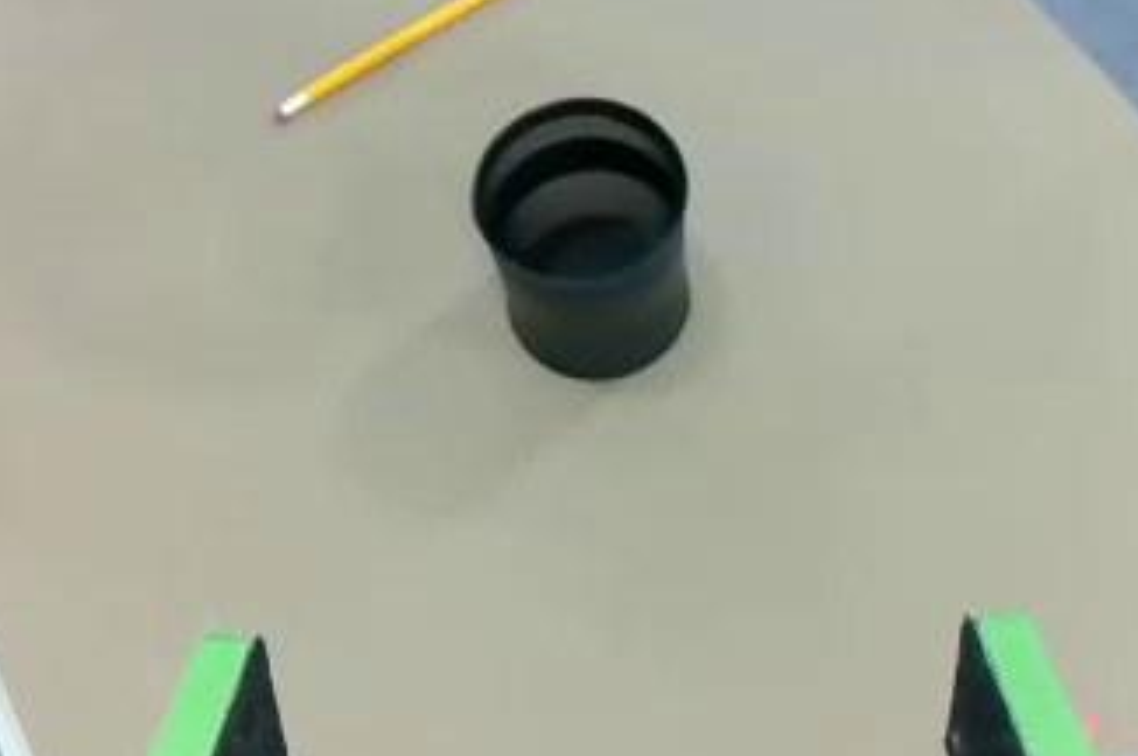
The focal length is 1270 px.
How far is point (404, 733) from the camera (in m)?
0.50
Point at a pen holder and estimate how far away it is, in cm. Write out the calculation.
Location: (583, 180)
Opposite edges: (576, 99), (585, 379)
Apparent size = sqrt((585 - 576)^2 + (379 - 99)^2) = 280 px
Physical size: about 11.9 cm
Depth = focal length * physical size / apparent size = 1270 * 11.9 / 280 = 54.0 cm
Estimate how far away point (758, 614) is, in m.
0.51
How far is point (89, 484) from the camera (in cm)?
55.2
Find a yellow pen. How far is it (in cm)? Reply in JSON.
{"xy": [411, 36], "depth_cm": 63.8}
